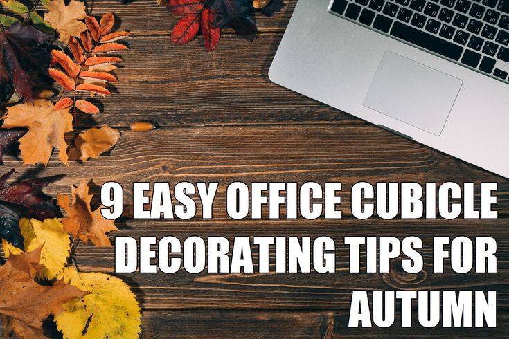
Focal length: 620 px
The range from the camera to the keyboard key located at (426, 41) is 75.6 cm.
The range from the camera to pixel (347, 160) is 81.9 cm.
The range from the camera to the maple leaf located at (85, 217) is 82.2 cm.
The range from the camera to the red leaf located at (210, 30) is 80.5 cm.
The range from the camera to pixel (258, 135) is 82.0 cm.
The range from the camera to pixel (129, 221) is 83.3 cm.
